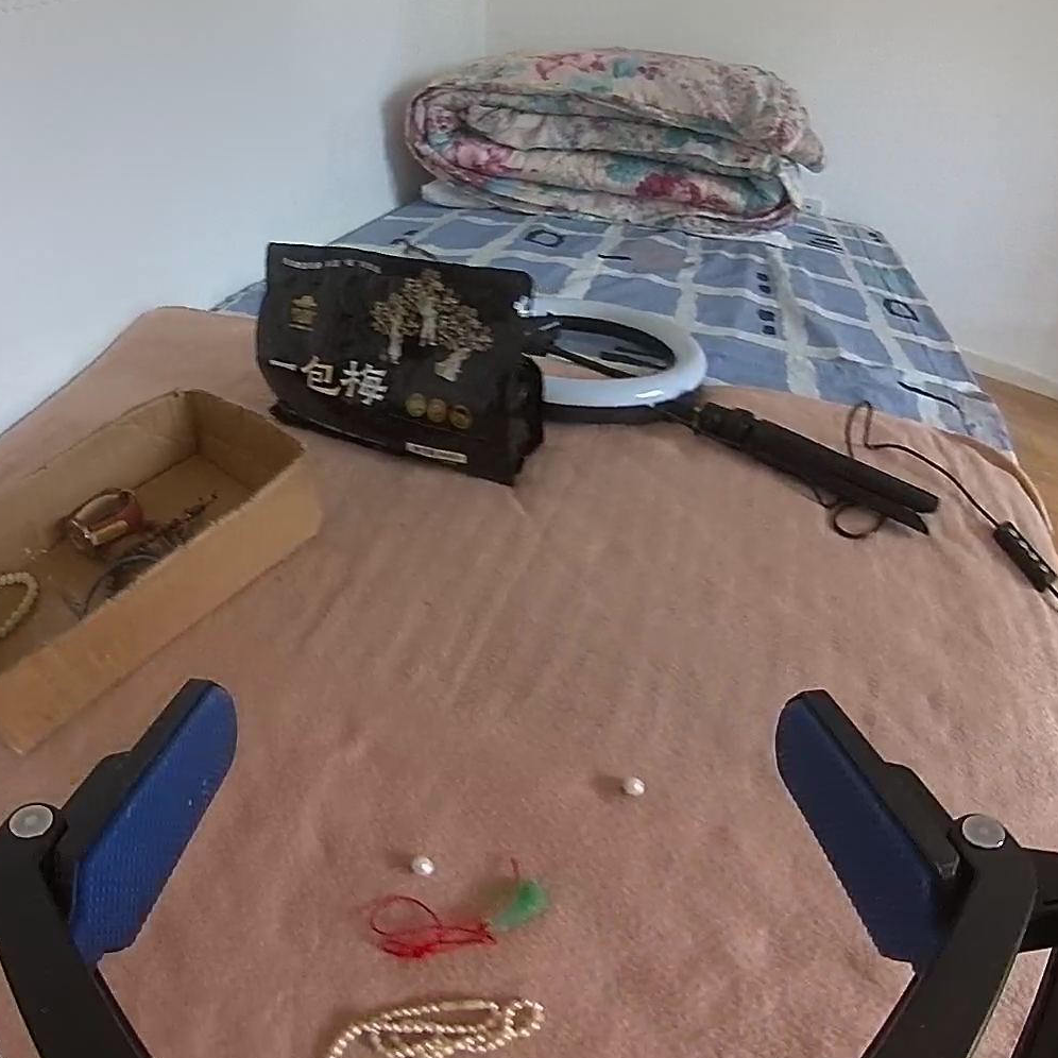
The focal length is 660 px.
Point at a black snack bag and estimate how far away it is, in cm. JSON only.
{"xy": [399, 379], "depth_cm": 47.1}
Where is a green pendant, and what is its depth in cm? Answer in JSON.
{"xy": [522, 904], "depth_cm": 23.7}
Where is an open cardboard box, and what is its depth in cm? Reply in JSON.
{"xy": [273, 517], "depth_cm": 37.7}
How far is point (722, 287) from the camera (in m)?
0.85
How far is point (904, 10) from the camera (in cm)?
95.5
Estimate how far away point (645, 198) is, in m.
1.08
